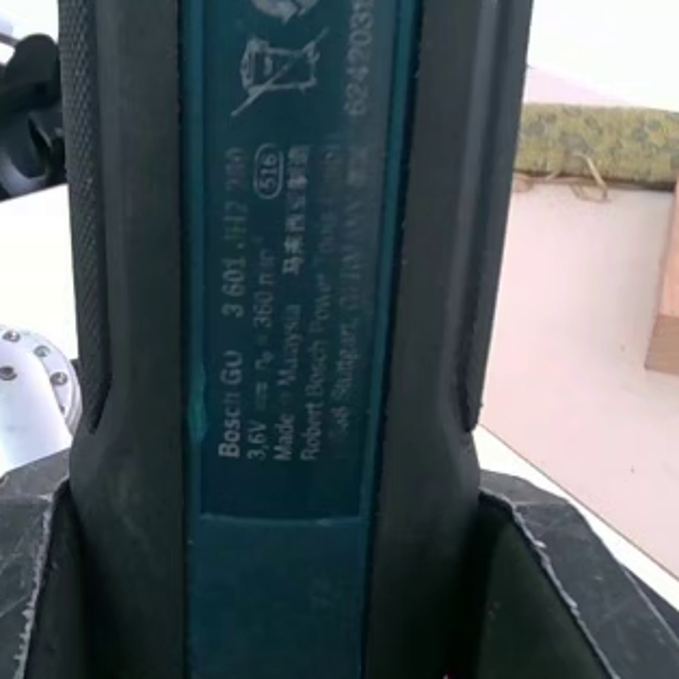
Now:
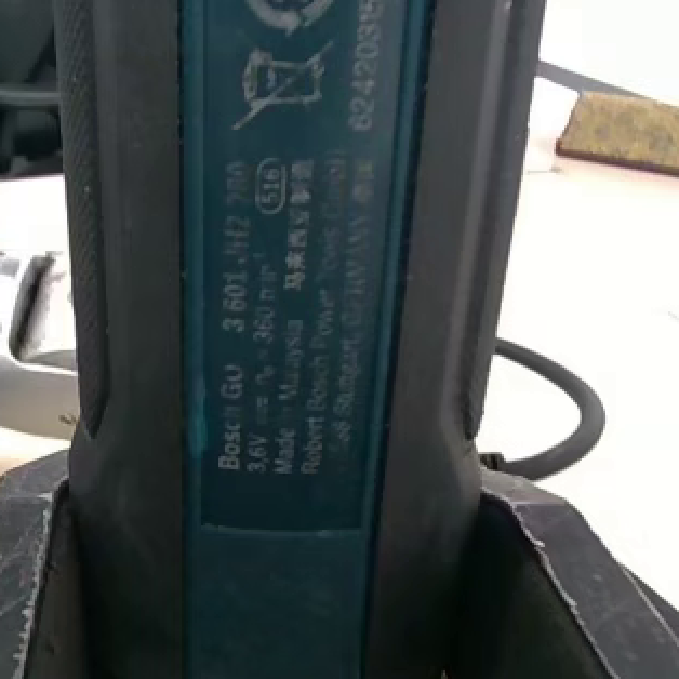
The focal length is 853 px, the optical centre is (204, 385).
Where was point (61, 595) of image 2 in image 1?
on the gripper
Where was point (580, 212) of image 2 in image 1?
hidden
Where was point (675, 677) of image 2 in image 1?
on the gripper
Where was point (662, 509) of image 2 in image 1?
hidden
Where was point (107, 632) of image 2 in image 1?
on the gripper
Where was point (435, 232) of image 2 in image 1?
on the gripper
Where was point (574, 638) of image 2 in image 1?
on the gripper
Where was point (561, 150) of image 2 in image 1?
hidden
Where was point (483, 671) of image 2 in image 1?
on the gripper
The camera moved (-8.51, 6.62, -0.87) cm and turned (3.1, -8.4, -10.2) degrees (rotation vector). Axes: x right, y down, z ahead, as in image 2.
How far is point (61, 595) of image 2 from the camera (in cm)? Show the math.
Match in image 1: it moves with the camera, so can't triangulate
Depth by eye ≈ 6.9 cm
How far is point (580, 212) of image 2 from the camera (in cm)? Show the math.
Match in image 1: hidden, so can't triangulate
Depth by eye ≈ 57.4 cm
